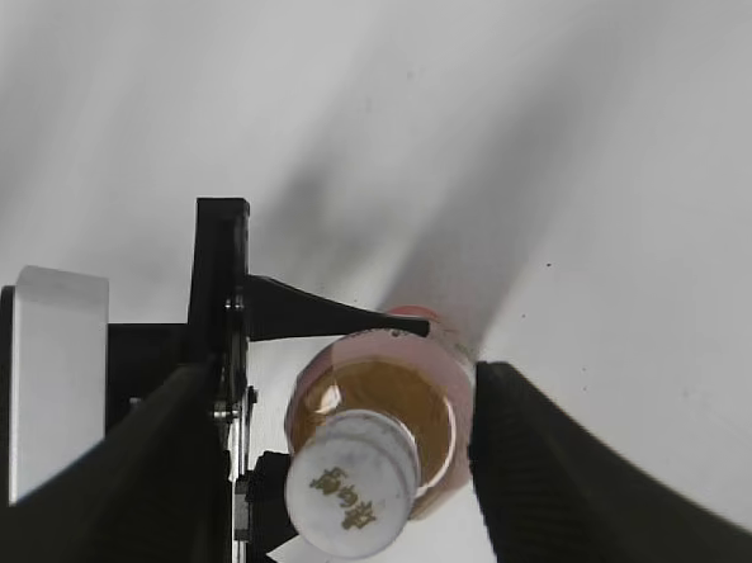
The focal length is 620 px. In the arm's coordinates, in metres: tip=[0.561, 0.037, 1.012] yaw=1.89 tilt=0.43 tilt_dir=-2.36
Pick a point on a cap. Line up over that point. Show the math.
Cap: pixel (354, 495)
Where the gripper would land: (390, 346)
Error right in the image ~ -0.002 m
Error up in the image ~ -0.028 m
Image right, in the arm's axes = (cos(yaw), sin(yaw)) = (cos(1.89), sin(1.89)) = (-0.314, 0.949)
Image up, in the arm's axes = (-sin(yaw), cos(yaw)) = (-0.949, -0.314)
Move = error right * image right + error up * image up = -0.002 * (-0.314, 0.949) + (-0.028) * (-0.949, -0.314) = (0.027, 0.007) m
Goal = tip + move = (0.561, 0.037) + (0.027, 0.007) = (0.588, 0.044) m
Distance to move = sqrt(0.027**2 + 0.007**2) = 0.028 m
Lined up already (within 0.02 m)? 0.028 >= 0.02, so no
